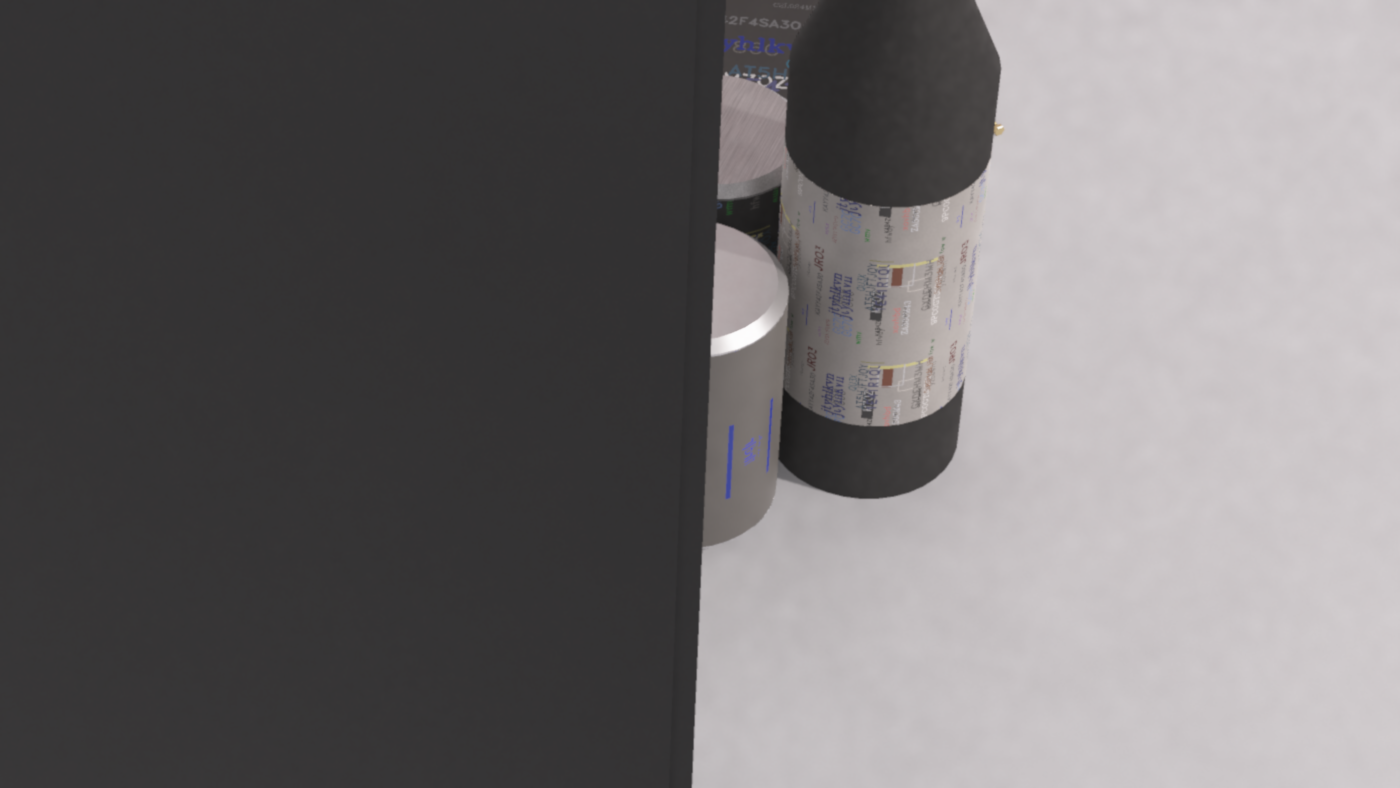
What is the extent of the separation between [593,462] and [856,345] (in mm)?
521

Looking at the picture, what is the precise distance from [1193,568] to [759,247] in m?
0.21

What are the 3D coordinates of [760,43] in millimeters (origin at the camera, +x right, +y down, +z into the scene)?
(26, -153, 1454)

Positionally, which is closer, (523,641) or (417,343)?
(417,343)

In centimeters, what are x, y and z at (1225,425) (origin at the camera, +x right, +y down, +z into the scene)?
(21.0, 1.3, 132.9)

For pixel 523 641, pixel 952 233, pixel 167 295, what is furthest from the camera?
pixel 952 233

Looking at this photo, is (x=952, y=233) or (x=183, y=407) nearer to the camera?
(x=183, y=407)

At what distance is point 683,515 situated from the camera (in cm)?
74.2

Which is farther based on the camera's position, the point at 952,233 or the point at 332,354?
the point at 952,233

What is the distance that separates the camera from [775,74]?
56.65 inches

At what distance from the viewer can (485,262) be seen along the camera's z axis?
683 millimetres

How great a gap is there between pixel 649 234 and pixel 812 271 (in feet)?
1.80

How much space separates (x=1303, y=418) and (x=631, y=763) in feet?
1.97

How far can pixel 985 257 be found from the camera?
55.01 inches

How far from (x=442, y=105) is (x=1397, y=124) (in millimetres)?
893

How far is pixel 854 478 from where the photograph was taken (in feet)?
4.22

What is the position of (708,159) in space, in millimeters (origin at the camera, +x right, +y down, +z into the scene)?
(2, -47, 670)

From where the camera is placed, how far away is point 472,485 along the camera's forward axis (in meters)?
0.73

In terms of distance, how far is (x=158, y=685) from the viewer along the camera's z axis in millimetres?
771

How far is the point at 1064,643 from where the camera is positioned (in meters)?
1.24

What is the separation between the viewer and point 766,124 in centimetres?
128.3

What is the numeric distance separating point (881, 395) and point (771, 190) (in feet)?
0.29

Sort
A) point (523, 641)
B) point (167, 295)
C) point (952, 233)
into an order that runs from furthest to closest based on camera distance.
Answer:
point (952, 233) → point (523, 641) → point (167, 295)
